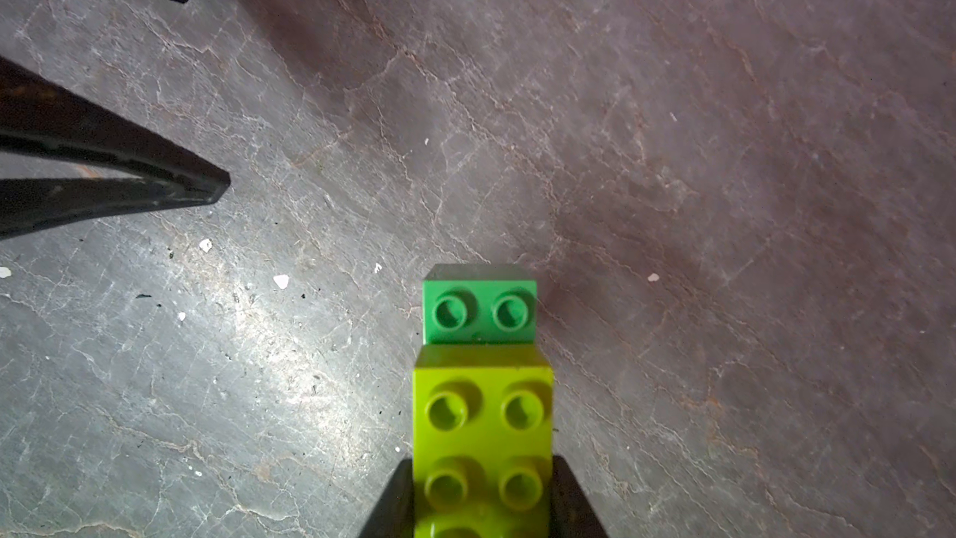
The lateral and vertical move bringing the gripper in line with the green toy block seen at <482, 388> is 0.0 in to the right and 1.2 in up.
